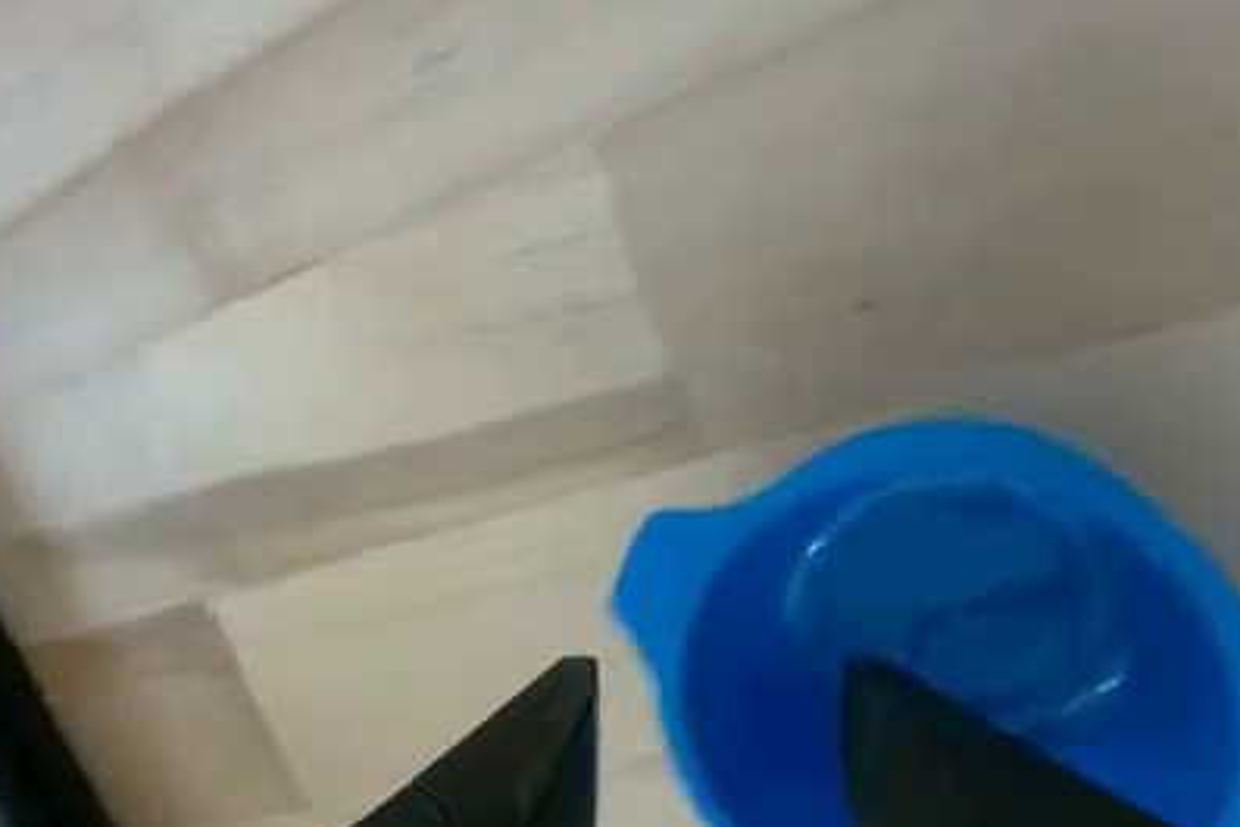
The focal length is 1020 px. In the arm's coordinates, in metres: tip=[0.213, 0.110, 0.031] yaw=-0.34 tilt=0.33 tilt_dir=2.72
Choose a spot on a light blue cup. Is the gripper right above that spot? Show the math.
Light blue cup: at (957, 553)
Going straight down, the gripper lands at: (741, 645)
Offset right in the picture ≈ 0.024 m
Offset up in the picture ≈ 0.008 m
Picture right, in the arm's axes = (cos(yaw), sin(yaw)) = (cos(-0.34), sin(-0.34)) = (0.943, -0.333)
Picture up, in the arm's axes = (-sin(yaw), cos(yaw)) = (0.333, 0.943)
Move = offset right × picture right + offset up × picture up = 0.024 × (0.943, -0.333) + 0.008 × (0.333, 0.943) = (0.025, 0.000) m
New position = tip + move = (0.213, 0.110) + (0.025, 0.000) = (0.238, 0.110) m
Length of the move = √(0.025² + 0.000²) = 0.025 m
Lined up (within 0.02 m)? 0.025 ≥ 0.02, so no
